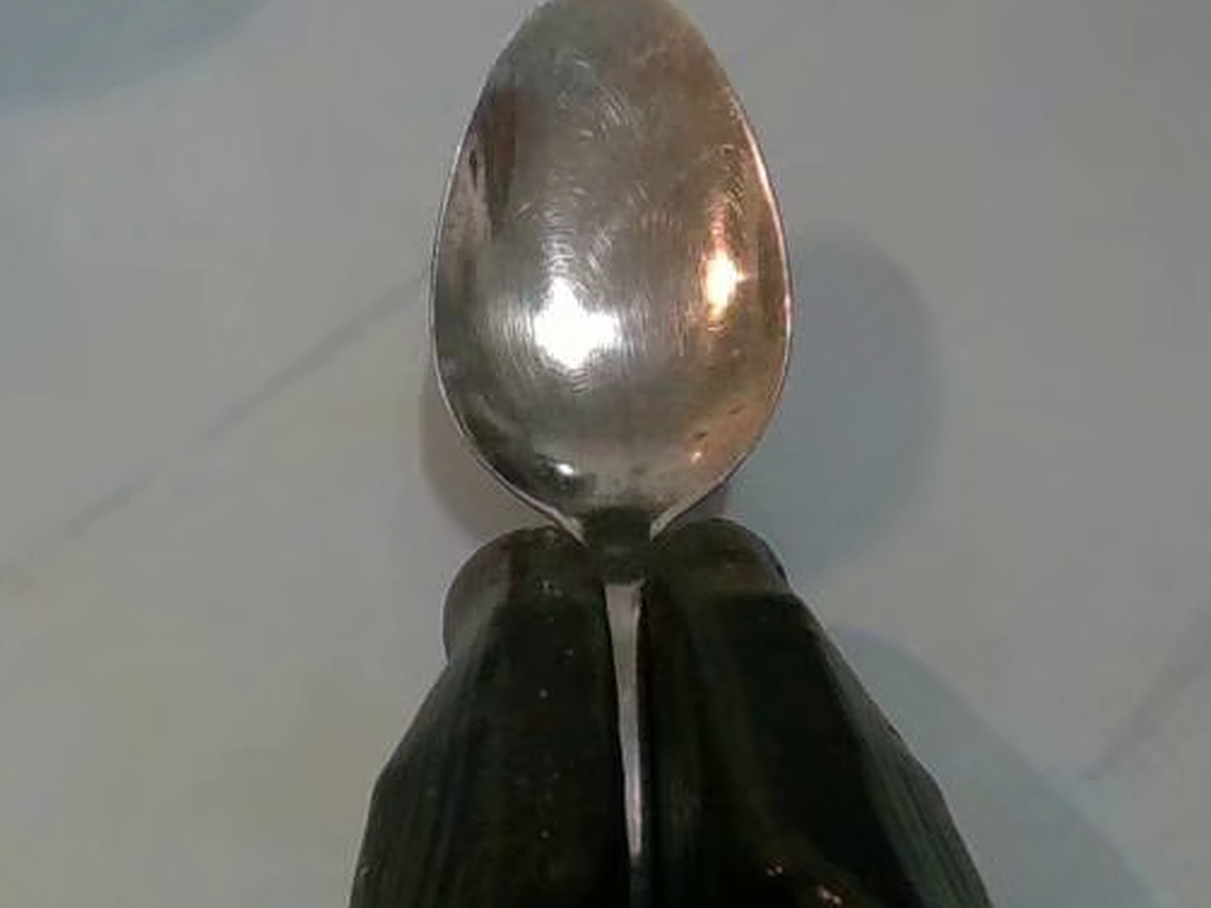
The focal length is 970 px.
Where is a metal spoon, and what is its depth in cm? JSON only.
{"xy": [610, 249], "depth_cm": 10.7}
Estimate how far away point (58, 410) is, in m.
0.142
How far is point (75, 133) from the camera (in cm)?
18.0
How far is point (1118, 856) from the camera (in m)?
0.101
